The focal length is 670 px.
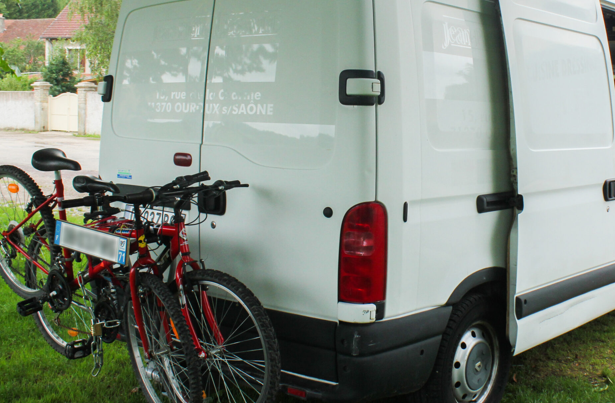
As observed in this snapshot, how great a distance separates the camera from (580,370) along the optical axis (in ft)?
13.7

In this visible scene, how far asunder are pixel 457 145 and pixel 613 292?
1.95m

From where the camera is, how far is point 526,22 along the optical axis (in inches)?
134

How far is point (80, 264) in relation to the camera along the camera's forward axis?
12.2 ft

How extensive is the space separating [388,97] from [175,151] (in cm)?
124

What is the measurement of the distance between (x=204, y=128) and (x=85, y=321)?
1442mm

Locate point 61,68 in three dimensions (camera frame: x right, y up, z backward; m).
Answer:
(-12.93, 7.03, -35.72)

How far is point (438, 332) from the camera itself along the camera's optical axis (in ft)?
9.96

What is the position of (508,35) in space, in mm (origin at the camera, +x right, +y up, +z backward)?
(986, 816, -3196)

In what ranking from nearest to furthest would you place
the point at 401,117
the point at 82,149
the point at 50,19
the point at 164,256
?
the point at 401,117 < the point at 164,256 < the point at 82,149 < the point at 50,19

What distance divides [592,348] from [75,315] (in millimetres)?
3387

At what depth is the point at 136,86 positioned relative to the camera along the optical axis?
3.67m

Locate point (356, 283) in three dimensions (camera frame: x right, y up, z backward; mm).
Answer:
(206, -340, -2780)

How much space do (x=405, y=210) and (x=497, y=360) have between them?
1193 millimetres

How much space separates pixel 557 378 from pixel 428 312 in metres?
1.51

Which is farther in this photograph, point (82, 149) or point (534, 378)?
point (82, 149)

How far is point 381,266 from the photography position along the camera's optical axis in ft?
9.06

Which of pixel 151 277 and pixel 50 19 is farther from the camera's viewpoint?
pixel 50 19

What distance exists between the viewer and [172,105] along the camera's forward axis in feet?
11.3

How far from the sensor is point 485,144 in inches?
126

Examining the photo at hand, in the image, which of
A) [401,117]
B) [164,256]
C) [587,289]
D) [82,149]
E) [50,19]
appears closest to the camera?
[401,117]

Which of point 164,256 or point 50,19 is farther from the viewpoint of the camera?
point 50,19

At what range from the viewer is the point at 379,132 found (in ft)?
8.88
